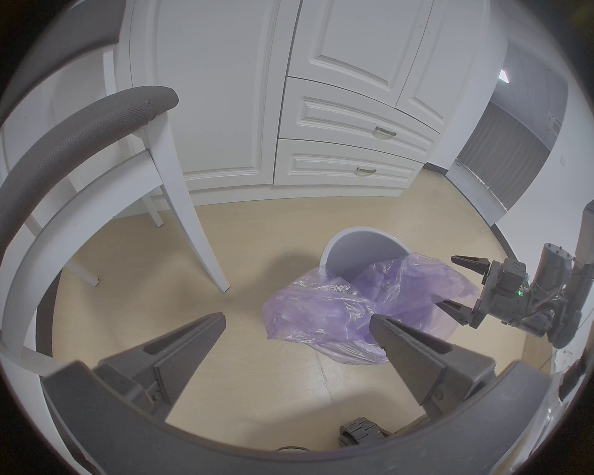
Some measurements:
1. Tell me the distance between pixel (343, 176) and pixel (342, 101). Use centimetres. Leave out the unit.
31
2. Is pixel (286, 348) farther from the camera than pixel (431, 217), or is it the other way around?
pixel (431, 217)
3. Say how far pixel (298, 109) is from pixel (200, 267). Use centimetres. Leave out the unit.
55
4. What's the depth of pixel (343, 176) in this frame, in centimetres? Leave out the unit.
65
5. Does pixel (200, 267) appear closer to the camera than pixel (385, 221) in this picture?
yes
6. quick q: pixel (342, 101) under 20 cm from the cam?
no
